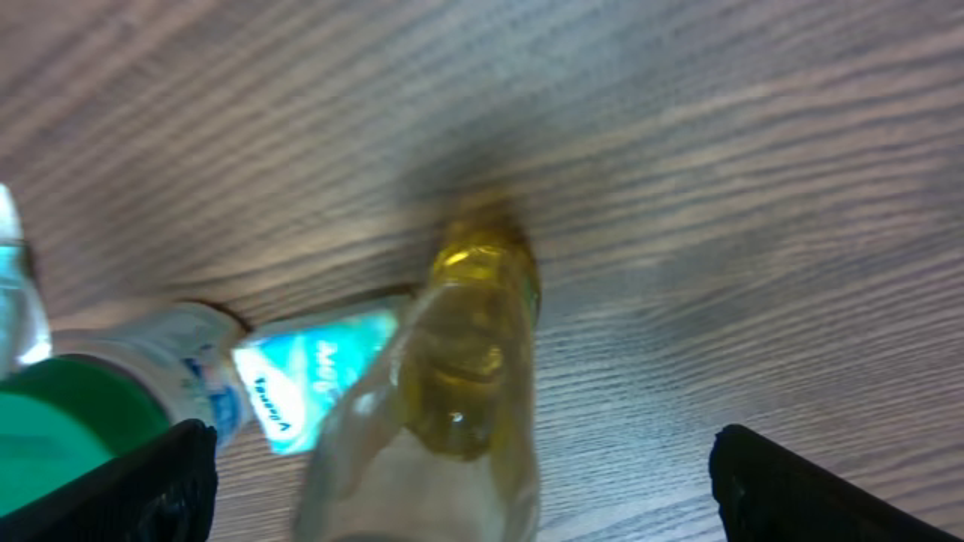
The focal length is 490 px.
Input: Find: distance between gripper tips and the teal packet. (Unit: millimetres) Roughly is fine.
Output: 118 millimeters
